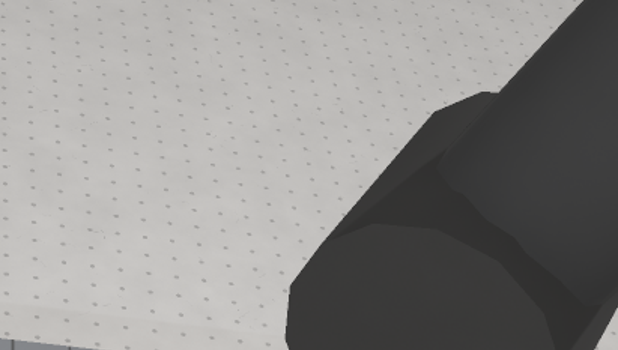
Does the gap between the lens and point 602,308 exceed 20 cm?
Yes.
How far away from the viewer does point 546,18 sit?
Approximately 250.7 cm.
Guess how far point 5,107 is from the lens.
Approximately 200.7 cm.
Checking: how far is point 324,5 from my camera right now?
Approximately 236.8 cm.
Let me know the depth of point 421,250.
Approximately 47.9 cm.
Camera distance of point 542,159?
Approximately 47.0 cm.
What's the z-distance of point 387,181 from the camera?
Approximately 51.4 cm.
